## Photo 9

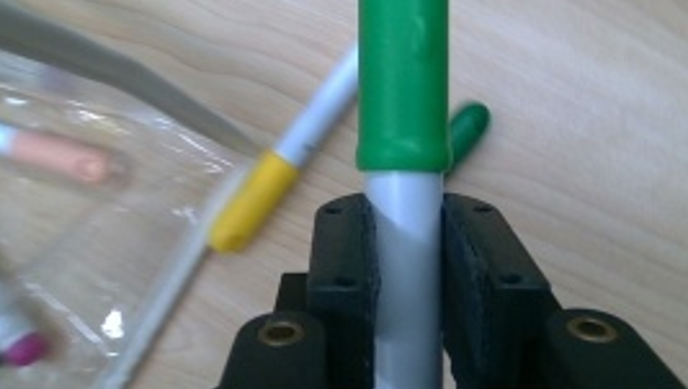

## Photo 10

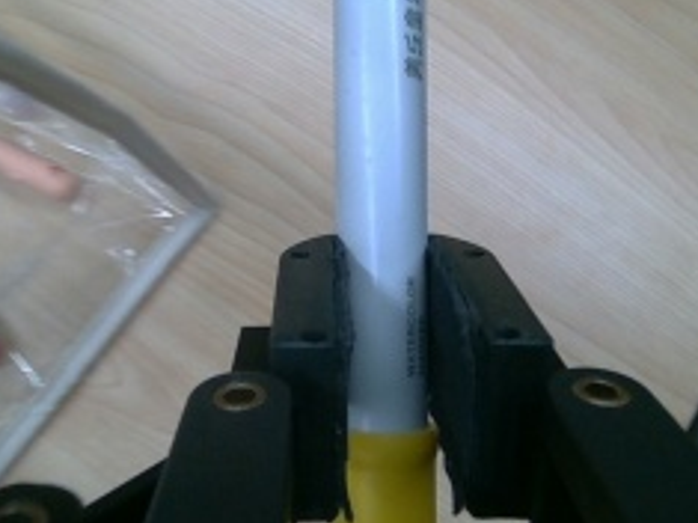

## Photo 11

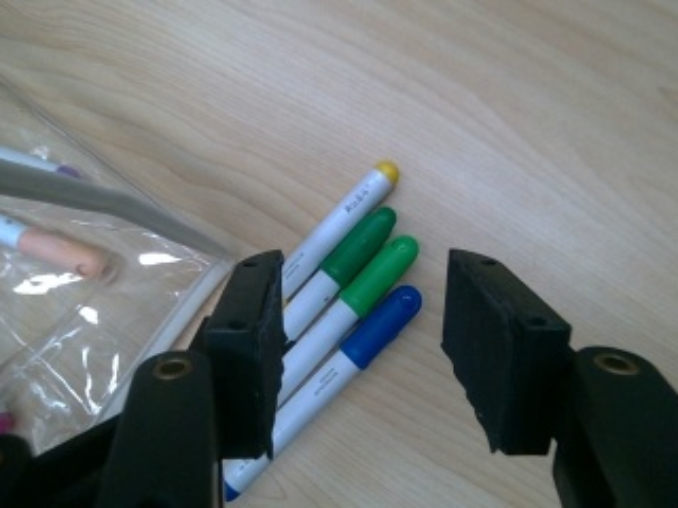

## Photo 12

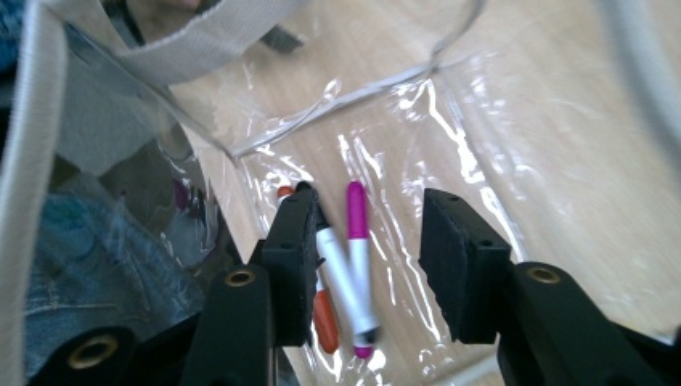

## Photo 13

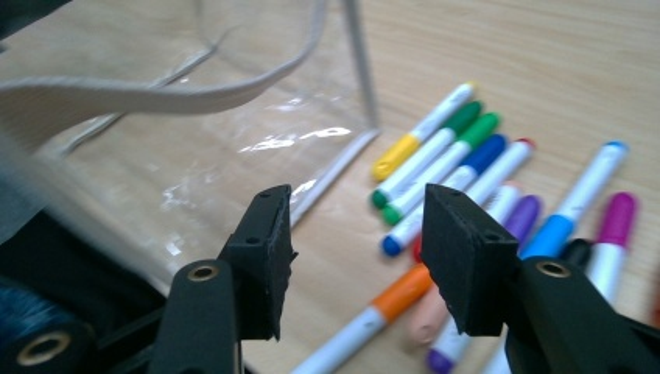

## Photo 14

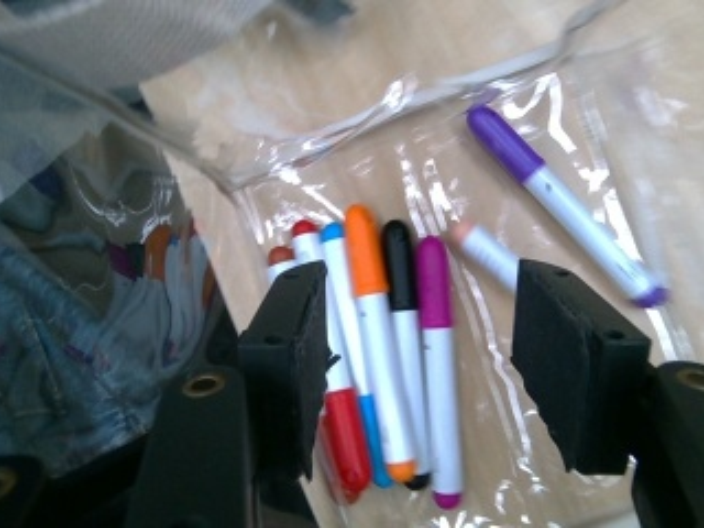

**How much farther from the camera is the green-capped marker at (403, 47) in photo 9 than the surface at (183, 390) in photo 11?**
4.1 cm

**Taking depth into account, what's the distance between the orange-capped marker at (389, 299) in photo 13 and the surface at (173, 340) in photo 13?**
16.8 cm

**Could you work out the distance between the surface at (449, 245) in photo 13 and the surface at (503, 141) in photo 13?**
21.6 cm

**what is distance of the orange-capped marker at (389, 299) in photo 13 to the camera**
20.1 cm

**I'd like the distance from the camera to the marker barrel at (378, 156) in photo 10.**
9.3 cm

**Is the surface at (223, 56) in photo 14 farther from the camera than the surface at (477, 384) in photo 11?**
yes

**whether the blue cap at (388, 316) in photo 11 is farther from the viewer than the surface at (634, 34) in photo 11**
no

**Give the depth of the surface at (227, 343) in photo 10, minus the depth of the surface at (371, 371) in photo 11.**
5.1 cm

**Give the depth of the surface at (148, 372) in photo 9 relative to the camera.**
24.0 cm

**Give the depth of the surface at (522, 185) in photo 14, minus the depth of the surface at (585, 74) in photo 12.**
-5.3 cm

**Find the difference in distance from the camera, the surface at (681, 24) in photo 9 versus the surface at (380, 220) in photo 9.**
13.7 cm

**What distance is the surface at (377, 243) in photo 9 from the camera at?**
10.7 cm

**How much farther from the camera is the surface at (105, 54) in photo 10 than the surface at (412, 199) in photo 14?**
4.8 cm

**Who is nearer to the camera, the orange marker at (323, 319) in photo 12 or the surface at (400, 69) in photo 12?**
the orange marker at (323, 319) in photo 12

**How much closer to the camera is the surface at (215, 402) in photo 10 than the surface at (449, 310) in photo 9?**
2.6 cm

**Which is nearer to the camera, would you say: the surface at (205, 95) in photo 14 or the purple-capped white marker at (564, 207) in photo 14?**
the purple-capped white marker at (564, 207) in photo 14

